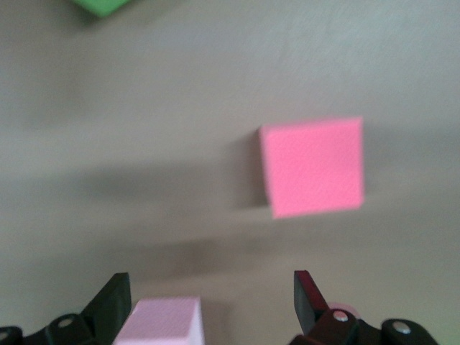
From the hand's current position, the pink block @ [312, 158] is to the right.
Measured along the approach axis, the fingertips are short of the pink block @ [312, 158] by 1.0 inches.
